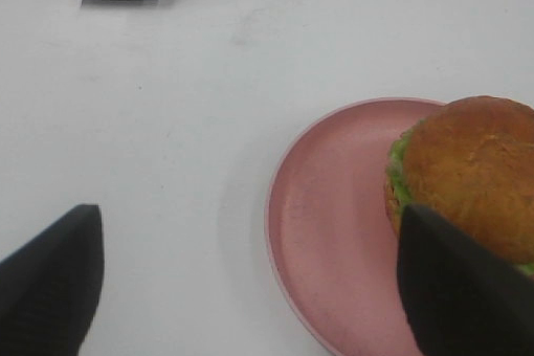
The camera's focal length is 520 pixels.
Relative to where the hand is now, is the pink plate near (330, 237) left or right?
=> Right
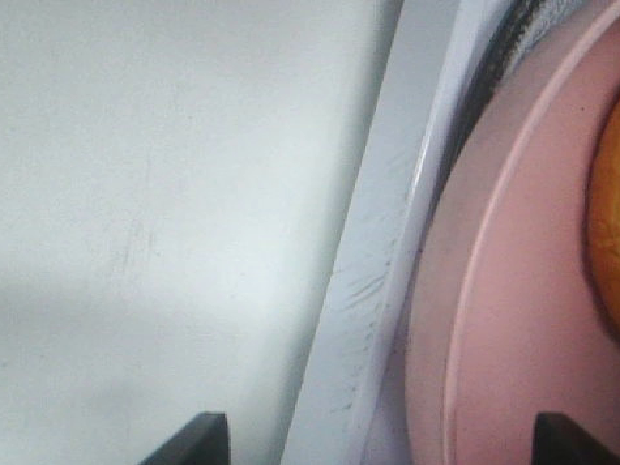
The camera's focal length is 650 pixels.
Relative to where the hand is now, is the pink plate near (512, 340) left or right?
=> Right
